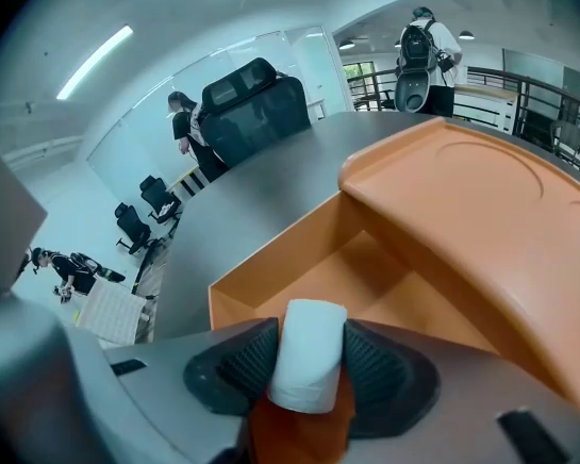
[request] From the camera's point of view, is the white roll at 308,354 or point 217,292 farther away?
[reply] point 217,292
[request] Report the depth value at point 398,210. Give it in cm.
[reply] 7.7
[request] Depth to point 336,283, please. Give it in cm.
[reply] 12.9
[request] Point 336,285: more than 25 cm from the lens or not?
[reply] No.
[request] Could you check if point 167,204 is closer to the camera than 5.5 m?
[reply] Yes.
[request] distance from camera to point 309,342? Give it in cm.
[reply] 8.4
